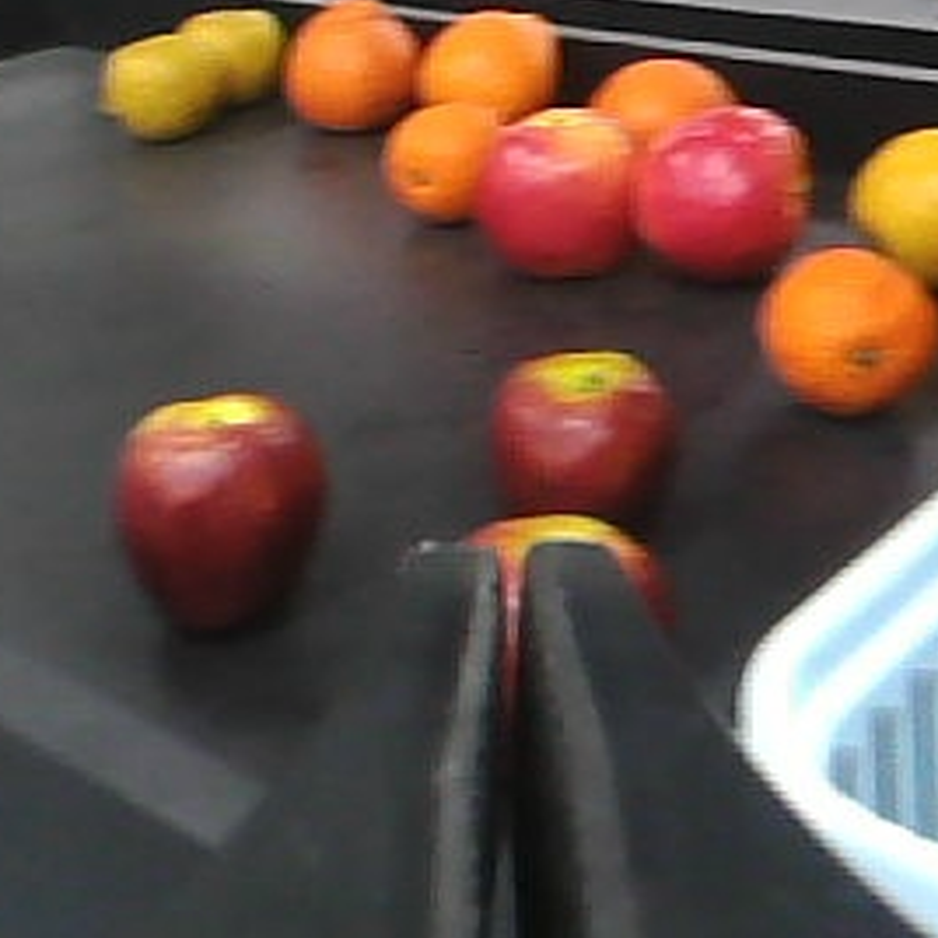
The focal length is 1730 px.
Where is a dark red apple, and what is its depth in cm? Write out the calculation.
Location: (222, 477)
Edges: (220, 397), (220, 628)
Apparent size = 628 - 397 = 231 px
True size ≈ 8.2 cm
Depth = focal length × true size / apparent size = 1730 × 8.2 / 231 = 61.4 cm
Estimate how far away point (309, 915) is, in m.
0.07
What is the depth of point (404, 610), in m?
0.10
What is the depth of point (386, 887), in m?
0.08
